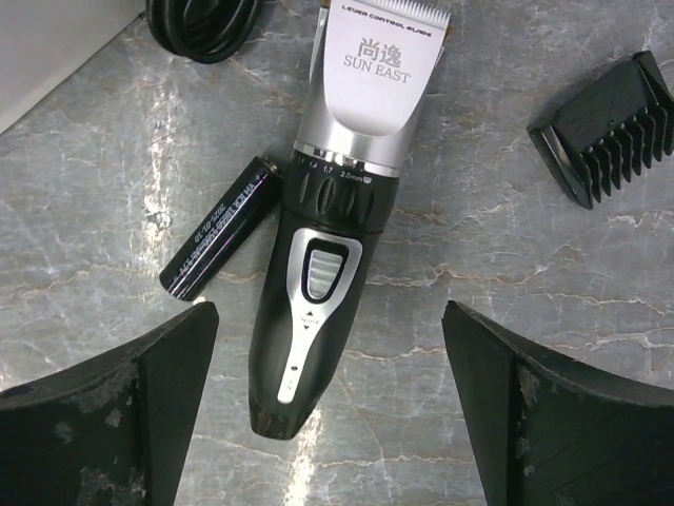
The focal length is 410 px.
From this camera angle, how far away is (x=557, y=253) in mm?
189

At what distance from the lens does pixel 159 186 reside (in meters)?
0.17

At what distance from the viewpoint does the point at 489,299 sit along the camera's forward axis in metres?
0.20

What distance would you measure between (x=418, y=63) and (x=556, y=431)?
11.1cm

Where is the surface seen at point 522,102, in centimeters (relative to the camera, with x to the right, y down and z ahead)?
(7.6, -6.1, 16.6)

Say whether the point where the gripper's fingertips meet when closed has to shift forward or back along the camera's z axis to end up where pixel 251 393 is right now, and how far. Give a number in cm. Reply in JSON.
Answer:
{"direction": "forward", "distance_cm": 2.5}

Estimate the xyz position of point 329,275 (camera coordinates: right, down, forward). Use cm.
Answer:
(-0.2, 0.8, 14.3)

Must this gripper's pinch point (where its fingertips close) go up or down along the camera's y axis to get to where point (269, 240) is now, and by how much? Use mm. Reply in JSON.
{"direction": "up", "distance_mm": 26}

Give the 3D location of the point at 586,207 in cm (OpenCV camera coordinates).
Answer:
(10.9, -2.0, 17.7)

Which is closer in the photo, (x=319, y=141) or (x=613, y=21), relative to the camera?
(x=319, y=141)

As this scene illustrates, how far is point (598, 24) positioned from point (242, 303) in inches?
7.29

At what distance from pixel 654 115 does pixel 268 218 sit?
161mm

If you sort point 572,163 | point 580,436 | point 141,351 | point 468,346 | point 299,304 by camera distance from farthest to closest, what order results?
1. point 572,163
2. point 299,304
3. point 468,346
4. point 141,351
5. point 580,436

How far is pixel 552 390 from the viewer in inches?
3.02

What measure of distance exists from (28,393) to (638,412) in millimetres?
97

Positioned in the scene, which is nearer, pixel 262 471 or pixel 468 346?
pixel 468 346

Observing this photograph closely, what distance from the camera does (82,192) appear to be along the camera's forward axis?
0.555ft

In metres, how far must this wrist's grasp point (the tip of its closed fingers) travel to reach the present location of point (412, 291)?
0.06

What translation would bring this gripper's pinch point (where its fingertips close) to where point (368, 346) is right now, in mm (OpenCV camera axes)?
(18, 24, 51)

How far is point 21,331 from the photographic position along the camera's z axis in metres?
0.19

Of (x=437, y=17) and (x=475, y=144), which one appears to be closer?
(x=437, y=17)

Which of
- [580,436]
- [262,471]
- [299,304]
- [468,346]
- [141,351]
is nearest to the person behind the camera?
[580,436]

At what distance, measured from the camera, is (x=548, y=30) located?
15.8cm

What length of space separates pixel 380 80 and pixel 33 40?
0.425ft

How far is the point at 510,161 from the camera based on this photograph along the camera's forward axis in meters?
0.17

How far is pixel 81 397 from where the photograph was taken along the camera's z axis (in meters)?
0.07
